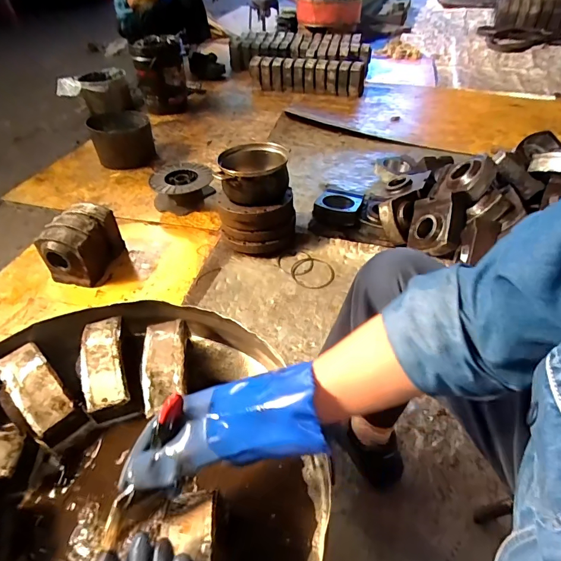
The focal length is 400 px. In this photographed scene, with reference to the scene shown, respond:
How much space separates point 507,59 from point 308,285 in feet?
5.724

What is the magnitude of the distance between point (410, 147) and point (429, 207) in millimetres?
435

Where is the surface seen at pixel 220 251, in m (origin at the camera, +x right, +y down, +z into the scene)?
(-0.179, -0.087, 1.190)

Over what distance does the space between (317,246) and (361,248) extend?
0.126 metres

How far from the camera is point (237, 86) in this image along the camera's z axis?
6.166 feet

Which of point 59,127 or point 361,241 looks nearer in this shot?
point 361,241

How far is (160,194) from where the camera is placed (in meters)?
1.362

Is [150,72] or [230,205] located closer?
[230,205]

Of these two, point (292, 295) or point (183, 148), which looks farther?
point (183, 148)

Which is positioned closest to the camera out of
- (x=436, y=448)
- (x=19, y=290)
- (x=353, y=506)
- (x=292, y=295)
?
(x=353, y=506)

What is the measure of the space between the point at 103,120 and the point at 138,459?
154.3cm

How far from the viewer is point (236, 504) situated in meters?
0.484

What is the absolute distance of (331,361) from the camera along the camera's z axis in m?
0.370

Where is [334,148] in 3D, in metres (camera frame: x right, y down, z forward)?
(0.198, -0.485, 1.461)

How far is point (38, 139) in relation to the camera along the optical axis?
6.592 ft

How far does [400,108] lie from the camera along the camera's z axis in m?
1.600

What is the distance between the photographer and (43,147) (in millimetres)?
2035

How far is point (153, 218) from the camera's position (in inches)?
53.36

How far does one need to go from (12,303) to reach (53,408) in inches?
31.28

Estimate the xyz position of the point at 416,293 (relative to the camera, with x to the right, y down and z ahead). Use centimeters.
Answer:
(11.7, 1.1, 34.1)

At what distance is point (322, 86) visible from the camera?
163.9cm

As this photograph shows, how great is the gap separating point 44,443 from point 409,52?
2078 millimetres

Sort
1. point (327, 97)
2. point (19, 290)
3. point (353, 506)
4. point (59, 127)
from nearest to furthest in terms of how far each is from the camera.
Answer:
1. point (353, 506)
2. point (19, 290)
3. point (327, 97)
4. point (59, 127)
